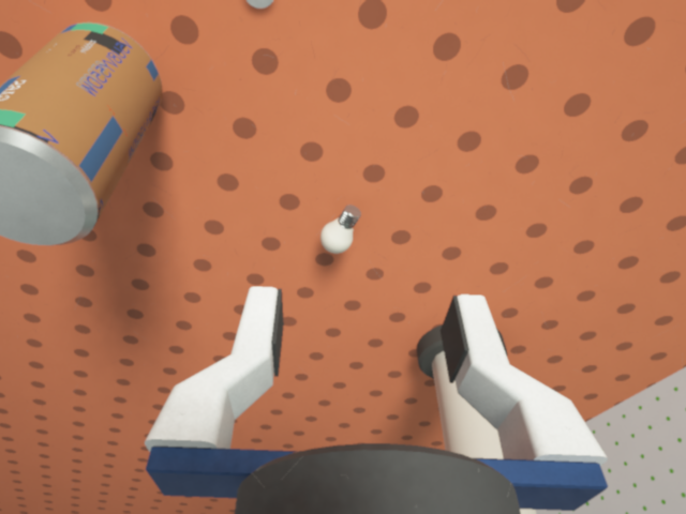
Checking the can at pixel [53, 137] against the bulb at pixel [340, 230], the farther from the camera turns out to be the bulb.
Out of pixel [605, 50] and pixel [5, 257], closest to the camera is pixel [605, 50].
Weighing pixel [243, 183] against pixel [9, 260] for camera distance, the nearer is pixel [243, 183].
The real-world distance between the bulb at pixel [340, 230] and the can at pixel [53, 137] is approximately 0.204 meters.
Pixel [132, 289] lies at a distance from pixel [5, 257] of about 0.108 meters.
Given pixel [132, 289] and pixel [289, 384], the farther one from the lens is pixel [289, 384].
